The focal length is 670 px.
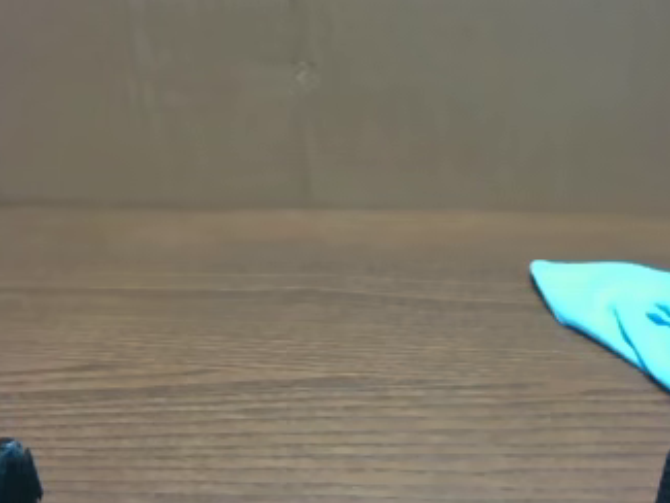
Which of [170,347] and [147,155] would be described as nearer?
[170,347]

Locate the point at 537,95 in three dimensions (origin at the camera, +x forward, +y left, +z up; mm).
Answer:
(572, -175, 135)

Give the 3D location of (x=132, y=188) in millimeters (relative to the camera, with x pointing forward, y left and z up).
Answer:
(668, 201, 63)

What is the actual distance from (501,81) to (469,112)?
0.126 ft

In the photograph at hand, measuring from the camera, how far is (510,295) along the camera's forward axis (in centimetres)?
48.7

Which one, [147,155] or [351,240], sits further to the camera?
[147,155]

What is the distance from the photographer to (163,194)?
667mm

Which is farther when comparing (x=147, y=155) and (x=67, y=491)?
(x=147, y=155)

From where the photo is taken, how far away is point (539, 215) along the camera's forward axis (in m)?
0.61

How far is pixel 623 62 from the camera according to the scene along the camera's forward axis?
1.801ft

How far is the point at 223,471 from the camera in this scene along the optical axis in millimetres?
349

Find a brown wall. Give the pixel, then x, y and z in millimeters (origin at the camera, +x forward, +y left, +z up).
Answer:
(310,31), at (573, 21, 190)

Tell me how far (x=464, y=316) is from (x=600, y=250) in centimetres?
15.6

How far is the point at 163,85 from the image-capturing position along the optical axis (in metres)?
0.61

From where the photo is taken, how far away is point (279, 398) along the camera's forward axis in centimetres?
39.7

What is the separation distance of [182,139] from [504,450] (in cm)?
42.5

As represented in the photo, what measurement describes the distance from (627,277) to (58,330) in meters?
0.41

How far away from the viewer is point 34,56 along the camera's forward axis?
2.029 ft
